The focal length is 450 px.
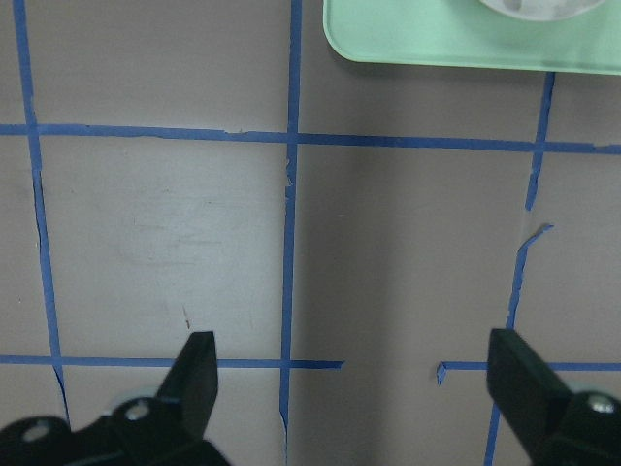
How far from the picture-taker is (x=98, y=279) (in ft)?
1.489

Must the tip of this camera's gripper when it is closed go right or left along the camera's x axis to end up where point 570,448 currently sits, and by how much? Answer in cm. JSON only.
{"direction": "right", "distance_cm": 3.3}

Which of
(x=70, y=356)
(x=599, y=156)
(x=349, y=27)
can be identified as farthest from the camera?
(x=70, y=356)

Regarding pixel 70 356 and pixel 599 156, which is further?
pixel 70 356

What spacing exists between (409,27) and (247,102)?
6.33 inches

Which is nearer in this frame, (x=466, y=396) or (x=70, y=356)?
(x=70, y=356)

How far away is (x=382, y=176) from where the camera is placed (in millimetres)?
441

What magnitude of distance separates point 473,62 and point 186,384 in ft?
1.308

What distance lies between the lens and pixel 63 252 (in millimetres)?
446

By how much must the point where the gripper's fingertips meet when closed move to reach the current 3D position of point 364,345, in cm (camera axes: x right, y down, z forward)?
(3.8, 8.3, 32.6)

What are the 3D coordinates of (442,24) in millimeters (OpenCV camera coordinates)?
(112, -186, 407)

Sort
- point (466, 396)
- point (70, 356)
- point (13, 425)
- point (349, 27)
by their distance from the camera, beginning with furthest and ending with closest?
point (466, 396) > point (70, 356) > point (349, 27) > point (13, 425)

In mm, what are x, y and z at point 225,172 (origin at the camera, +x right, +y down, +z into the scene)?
(-88, -56, 433)

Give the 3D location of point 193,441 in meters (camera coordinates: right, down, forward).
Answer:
(-0.023, 0.038, 0.082)

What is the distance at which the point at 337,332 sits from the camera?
480mm

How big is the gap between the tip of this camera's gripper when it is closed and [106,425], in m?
0.085

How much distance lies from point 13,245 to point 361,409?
1.303 feet

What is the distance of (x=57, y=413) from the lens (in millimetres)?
491

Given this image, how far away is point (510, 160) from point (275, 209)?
235 mm

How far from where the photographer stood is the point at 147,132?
0.422m

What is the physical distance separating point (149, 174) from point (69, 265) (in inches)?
4.94

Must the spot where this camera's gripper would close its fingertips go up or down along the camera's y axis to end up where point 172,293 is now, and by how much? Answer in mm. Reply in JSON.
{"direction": "down", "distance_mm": 25}

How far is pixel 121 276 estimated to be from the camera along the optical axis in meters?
0.454

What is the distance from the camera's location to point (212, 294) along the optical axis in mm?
463

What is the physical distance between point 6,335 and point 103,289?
11.6cm

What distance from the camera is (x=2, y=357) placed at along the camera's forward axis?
47.2cm

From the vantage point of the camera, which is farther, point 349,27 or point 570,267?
point 570,267
